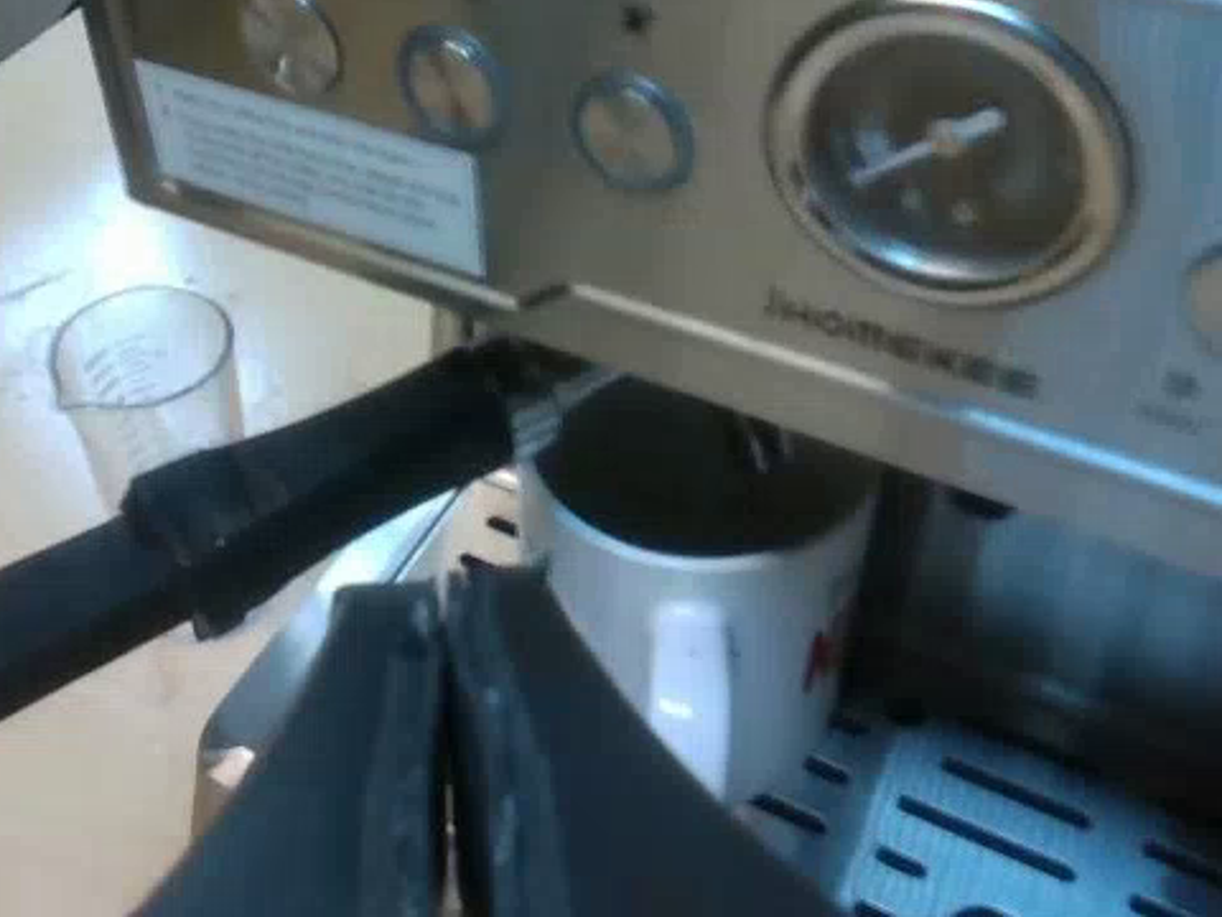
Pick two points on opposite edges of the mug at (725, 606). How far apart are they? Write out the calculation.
Actual size ≈ 8.1 cm
Opposite edges: (525, 533), (841, 648)
Size in the image = √((841 - 525)² + (648 - 533)²) = 336 px
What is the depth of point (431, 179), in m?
0.257
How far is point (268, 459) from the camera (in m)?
0.288
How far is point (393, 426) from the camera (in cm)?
29.4
